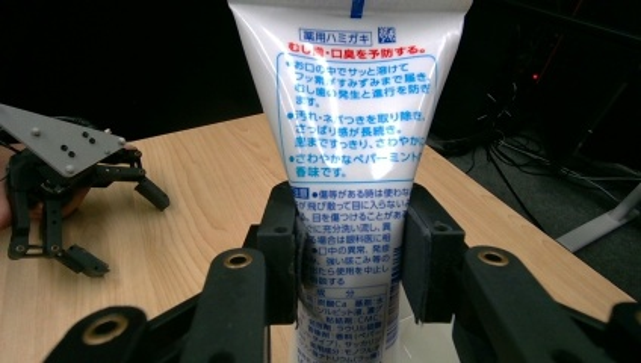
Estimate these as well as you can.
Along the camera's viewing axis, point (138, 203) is 39.0 centimetres out.
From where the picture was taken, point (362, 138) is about 7.8 centimetres away.
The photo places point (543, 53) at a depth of 163.8 centimetres.
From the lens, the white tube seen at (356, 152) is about 7.9 centimetres away.
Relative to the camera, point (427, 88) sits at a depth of 7.8 centimetres.
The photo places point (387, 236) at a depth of 8.3 centimetres.
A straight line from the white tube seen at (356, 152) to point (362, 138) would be 0.4 centimetres long.
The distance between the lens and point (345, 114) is 7.7 centimetres.
